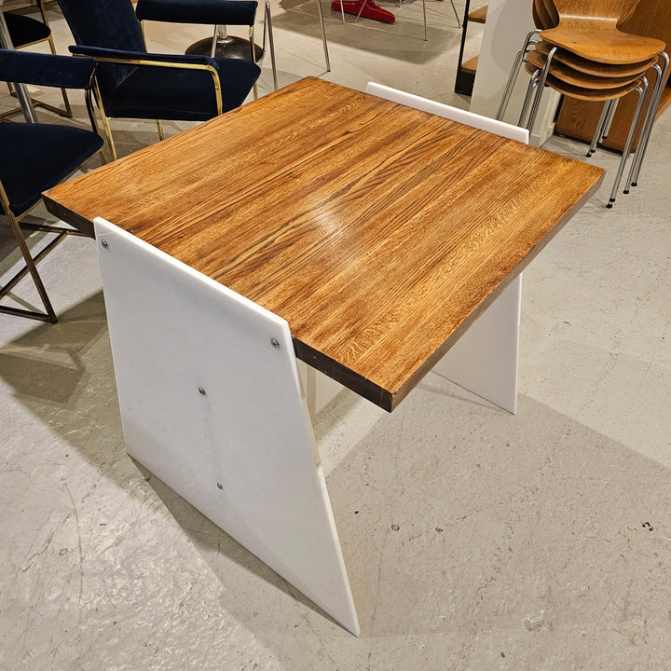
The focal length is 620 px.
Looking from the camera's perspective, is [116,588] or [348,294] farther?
[116,588]

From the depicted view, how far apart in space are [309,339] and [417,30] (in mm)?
4183

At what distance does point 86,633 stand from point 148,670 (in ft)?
0.54

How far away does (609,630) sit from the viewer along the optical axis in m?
1.33

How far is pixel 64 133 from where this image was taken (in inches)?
80.4

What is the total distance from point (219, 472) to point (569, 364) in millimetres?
1167

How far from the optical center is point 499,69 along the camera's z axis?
3.02 m

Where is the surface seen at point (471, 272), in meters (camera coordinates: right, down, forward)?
(0.23, -0.11, 1.06)

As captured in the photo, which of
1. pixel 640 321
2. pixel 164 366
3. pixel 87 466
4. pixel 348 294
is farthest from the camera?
pixel 640 321

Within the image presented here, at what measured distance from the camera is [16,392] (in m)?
1.79

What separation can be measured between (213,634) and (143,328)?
659mm

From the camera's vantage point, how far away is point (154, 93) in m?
2.35

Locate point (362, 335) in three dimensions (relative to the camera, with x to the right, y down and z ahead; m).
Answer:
(0.04, 0.00, 0.94)

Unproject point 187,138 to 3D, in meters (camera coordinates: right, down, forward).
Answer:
(-0.34, -0.45, 1.43)

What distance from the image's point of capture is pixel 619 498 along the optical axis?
1.58 m

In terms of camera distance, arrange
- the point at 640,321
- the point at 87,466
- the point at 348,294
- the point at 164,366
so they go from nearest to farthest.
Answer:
the point at 348,294, the point at 164,366, the point at 87,466, the point at 640,321

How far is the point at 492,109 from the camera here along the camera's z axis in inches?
124

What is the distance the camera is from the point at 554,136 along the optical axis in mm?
3180

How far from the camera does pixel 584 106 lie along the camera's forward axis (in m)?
2.99

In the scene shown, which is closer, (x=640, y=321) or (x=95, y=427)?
(x=95, y=427)

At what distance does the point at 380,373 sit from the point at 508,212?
0.52 meters

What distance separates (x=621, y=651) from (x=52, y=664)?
1.17 meters
